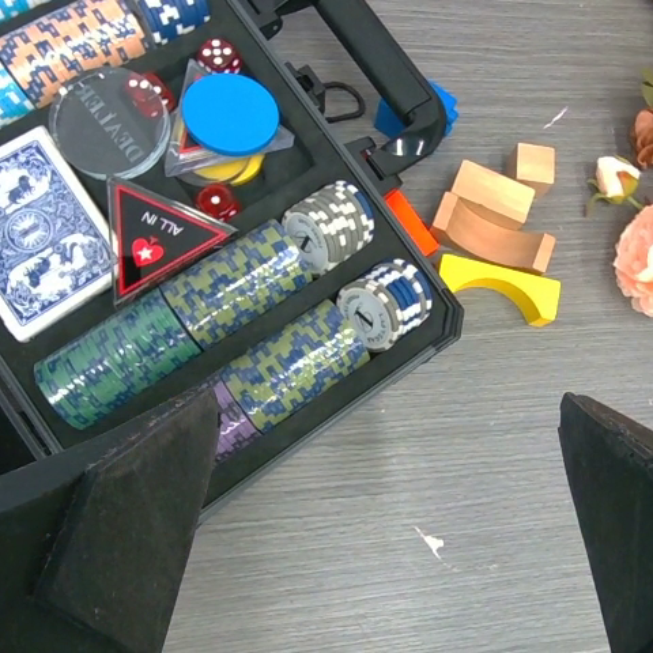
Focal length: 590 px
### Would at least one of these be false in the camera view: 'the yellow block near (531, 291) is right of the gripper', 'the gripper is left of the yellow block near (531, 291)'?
No

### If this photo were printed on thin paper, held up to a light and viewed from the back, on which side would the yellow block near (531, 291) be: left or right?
Left

